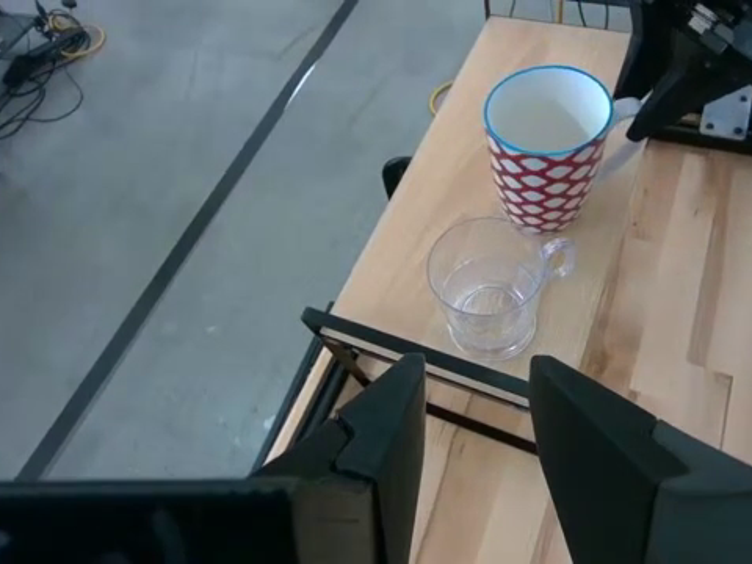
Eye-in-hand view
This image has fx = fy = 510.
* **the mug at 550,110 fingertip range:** 11.3 inches
